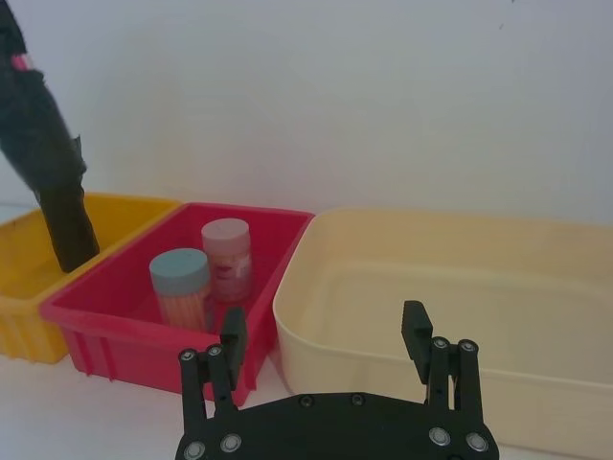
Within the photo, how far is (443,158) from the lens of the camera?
1.517 feet

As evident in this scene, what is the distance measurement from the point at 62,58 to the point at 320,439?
63.9 cm

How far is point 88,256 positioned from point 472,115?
490 millimetres

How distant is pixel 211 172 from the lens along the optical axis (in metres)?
0.57

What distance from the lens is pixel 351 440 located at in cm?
10.1

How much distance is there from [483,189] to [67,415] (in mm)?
481

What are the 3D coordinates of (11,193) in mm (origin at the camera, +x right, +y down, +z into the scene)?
(-520, -65, 652)

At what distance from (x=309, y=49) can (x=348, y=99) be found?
0.245 feet

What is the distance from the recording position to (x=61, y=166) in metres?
0.38

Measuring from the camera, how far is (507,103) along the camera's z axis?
411 mm

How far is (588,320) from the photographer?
37.9cm

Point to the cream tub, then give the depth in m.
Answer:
[459,287], 0.432 m

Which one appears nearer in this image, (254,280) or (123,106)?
(254,280)

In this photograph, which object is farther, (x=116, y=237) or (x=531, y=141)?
(x=116, y=237)

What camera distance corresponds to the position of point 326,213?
44.8 cm

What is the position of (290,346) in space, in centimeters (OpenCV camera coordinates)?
(-1.2, 7.9, 25.4)

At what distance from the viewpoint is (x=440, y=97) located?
431 mm
